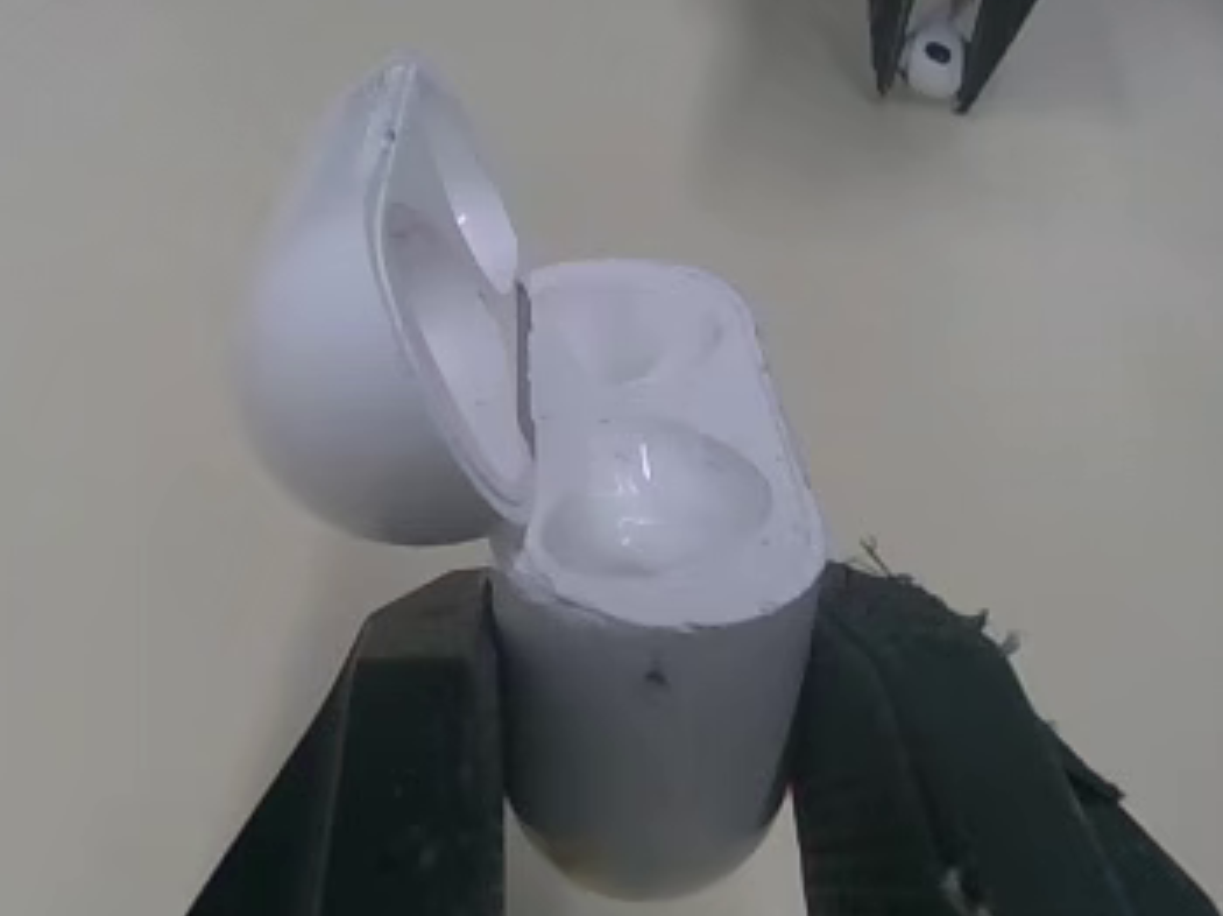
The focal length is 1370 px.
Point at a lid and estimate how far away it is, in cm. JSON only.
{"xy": [386, 403], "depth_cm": 8.6}
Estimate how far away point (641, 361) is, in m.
0.10
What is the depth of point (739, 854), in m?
0.09
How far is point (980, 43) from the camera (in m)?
0.30
